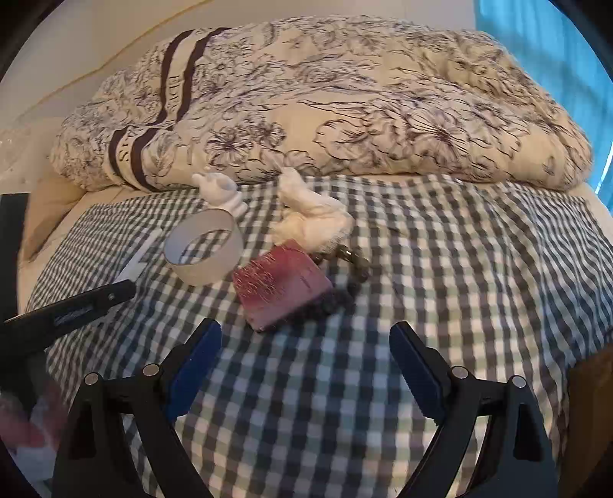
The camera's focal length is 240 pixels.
which of the flower-printed duvet @ (345, 104) and the pink glittery block @ (282, 284) does the camera see from farther away
=> flower-printed duvet
Depth check: which is nearer the camera, point (198, 159) or point (385, 322)?
=> point (385, 322)
Which one is deeper in the image, point (477, 372) or point (476, 215)?
=> point (476, 215)
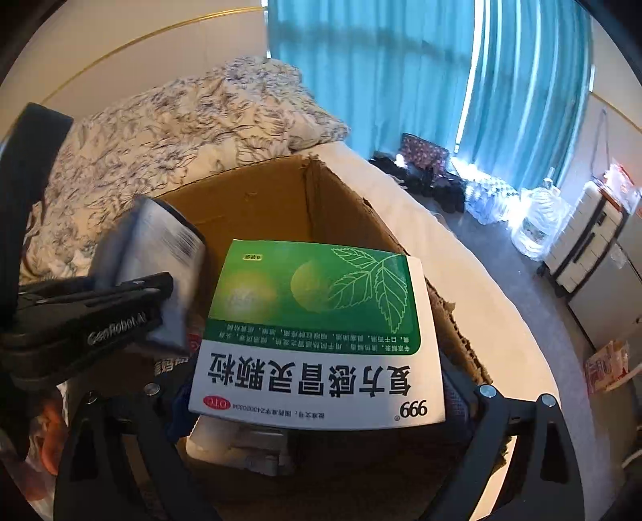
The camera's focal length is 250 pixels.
which of point (325, 416) and the open cardboard box @ (249, 200) does the camera see from farther away
=> open cardboard box @ (249, 200)
Depth check: which is nearer the camera, point (305, 421) or point (477, 316)?
=> point (305, 421)
Which one is deeper in the image, point (138, 194) or point (420, 182)?
=> point (420, 182)
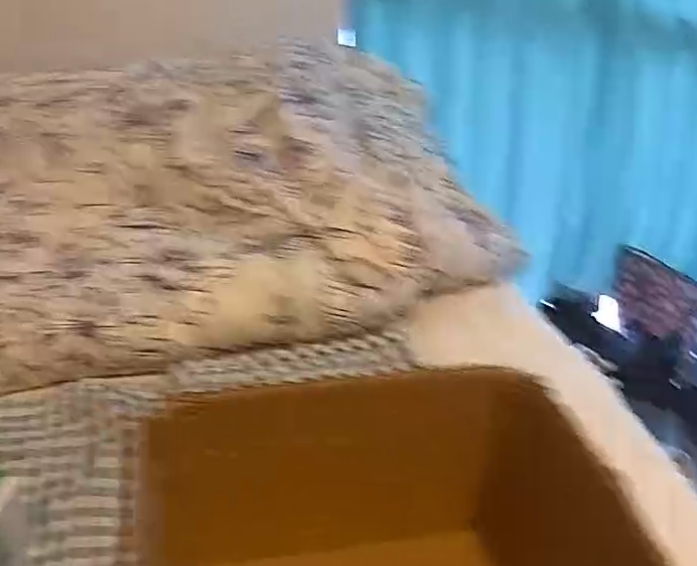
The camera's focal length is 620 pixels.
which of point (406, 25) and the open cardboard box @ (326, 457) does the camera see from farther away
=> point (406, 25)
Depth check: which is nearer the camera, point (478, 164) or point (5, 175)?
=> point (5, 175)
Which one is deeper in the image, point (525, 224) or point (19, 170)?
=> point (525, 224)
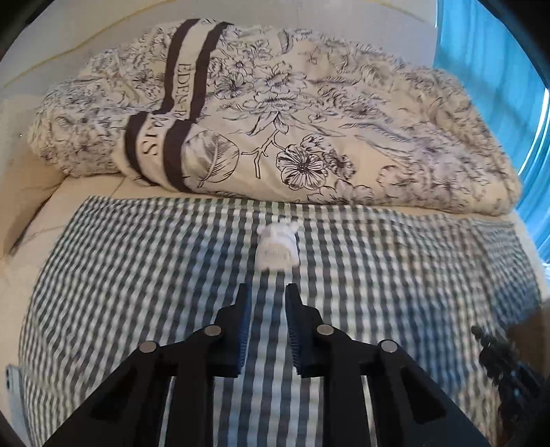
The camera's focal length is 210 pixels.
which of point (358, 231) and the grey-and-white checked cloth @ (135, 269) does the camera see from farther away
=> point (358, 231)
Depth check: which is nearer the camera, the small white figurine @ (276, 248) or the bulky floral quilt @ (274, 113)?
=> small white figurine
Which one is deeper in the image, point (352, 210) or point (194, 72)?
=> point (194, 72)
